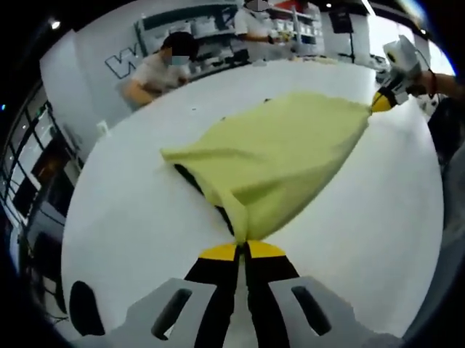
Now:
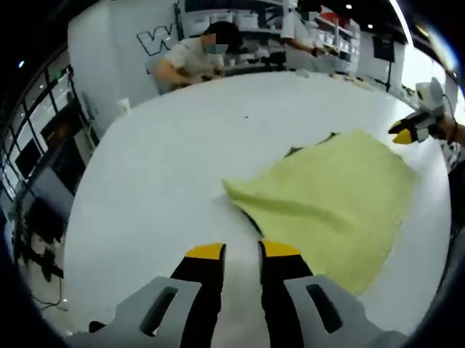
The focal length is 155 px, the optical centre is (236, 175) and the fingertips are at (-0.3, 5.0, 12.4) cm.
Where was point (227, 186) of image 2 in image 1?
[163, 152]
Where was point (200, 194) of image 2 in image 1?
[148, 169]
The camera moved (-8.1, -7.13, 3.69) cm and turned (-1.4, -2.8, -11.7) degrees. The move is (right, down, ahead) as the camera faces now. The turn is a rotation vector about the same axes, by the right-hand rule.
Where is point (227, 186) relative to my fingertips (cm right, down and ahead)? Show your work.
Same point in image 1: (163, 152)
Lens distortion: too large to triangulate
Depth ~ 18.2 cm
Right of the camera = (x - centre x) * depth / focal length = (227 - 236) * 18.2 / 155 = -1.1 cm
Down from the camera = (y - centre y) * depth / focal length = (186 - 175) * 18.2 / 155 = 1.3 cm
Offset = (right, down, depth) - fingertips = (-1.1, 1.3, 18.2) - (-0.3, 5.0, 12.4) = (-0.8, -3.7, 5.8) cm
Between the fingers? no
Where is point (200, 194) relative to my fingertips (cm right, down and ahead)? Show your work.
Same point in image 1: (148, 169)
Lens distortion: too large to triangulate
Depth ~ 20.6 cm
Right of the camera = (x - centre x) * depth / focal length = (200 - 236) * 20.6 / 155 = -4.8 cm
Down from the camera = (y - centre y) * depth / focal length = (194 - 175) * 20.6 / 155 = 2.5 cm
Offset = (right, down, depth) - fingertips = (-4.8, 2.5, 20.6) - (-0.3, 5.0, 12.4) = (-4.5, -2.5, 8.2) cm
Between the fingers? no
